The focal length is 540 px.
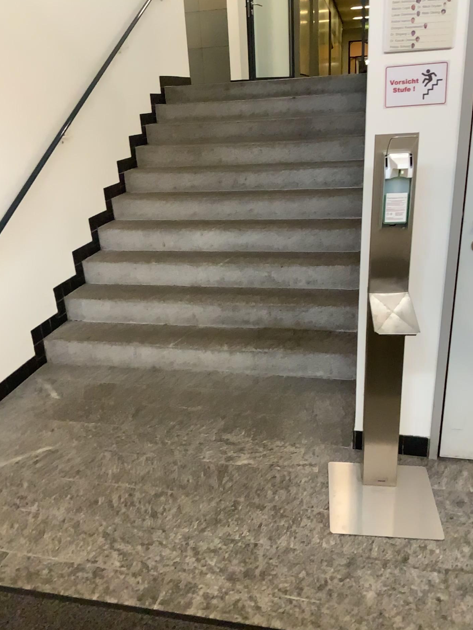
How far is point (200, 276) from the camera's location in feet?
11.7

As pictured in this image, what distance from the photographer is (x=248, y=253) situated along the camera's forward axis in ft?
12.0

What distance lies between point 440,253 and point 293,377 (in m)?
1.22

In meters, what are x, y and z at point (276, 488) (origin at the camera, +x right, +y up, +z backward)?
(0.16, -0.70, -2.18)

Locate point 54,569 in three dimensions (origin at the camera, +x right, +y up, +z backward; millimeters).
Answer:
(-632, -882, -1878)

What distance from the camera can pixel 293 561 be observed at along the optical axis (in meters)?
1.84

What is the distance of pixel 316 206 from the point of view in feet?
12.7

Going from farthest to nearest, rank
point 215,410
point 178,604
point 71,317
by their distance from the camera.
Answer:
1. point 71,317
2. point 215,410
3. point 178,604

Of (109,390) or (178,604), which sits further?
(109,390)

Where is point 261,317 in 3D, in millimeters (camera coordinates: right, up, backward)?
(150, -12, -3261)

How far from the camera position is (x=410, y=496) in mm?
2106

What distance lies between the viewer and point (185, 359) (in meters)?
3.17

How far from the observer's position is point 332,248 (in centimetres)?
354

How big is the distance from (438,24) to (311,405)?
1.75 m

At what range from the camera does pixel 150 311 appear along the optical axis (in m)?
3.41

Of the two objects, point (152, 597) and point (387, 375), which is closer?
point (152, 597)

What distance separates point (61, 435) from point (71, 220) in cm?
161

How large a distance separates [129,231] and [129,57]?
1.67 metres

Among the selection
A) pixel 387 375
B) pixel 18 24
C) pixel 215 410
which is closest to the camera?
pixel 387 375

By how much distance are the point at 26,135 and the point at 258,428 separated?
211cm

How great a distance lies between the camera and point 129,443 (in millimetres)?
2530

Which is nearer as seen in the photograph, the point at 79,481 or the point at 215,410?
the point at 79,481

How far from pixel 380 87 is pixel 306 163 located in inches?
95.0
